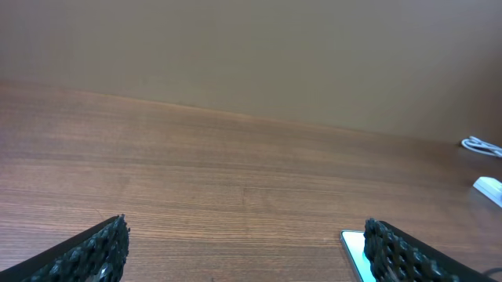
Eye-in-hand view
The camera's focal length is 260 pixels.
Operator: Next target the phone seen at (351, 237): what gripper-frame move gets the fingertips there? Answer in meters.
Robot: The fingertips need to go 0.132 m to the right, 0.189 m down and 0.175 m forward.
